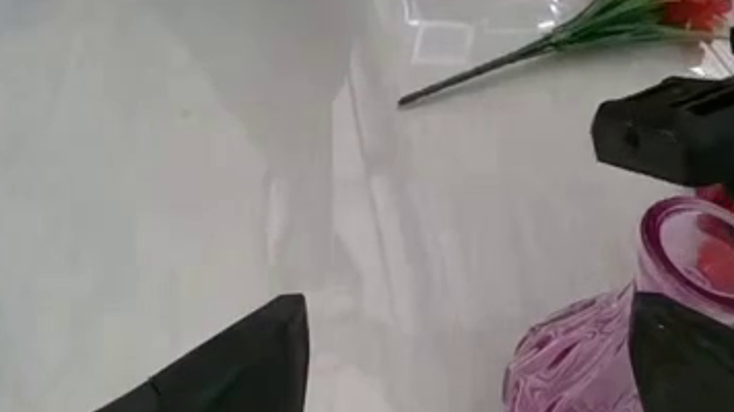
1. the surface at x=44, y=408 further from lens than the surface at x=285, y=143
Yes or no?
no
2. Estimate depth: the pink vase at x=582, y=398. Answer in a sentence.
Looking through the camera, the pink vase at x=582, y=398 is about 20.0 cm away.
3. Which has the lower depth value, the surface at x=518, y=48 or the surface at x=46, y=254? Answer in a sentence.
Out of the surface at x=518, y=48 and the surface at x=46, y=254, closest to the camera is the surface at x=46, y=254.
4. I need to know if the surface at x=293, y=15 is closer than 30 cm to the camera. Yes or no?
no
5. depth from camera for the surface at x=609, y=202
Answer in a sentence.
From the viewpoint of this photo, the surface at x=609, y=202 is 33.8 cm away.
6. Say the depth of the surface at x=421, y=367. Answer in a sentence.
As far as I can tell, the surface at x=421, y=367 is 25.7 cm from the camera.
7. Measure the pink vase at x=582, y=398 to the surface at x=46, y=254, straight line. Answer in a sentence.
The segment joining the pink vase at x=582, y=398 and the surface at x=46, y=254 has a length of 20.7 cm.
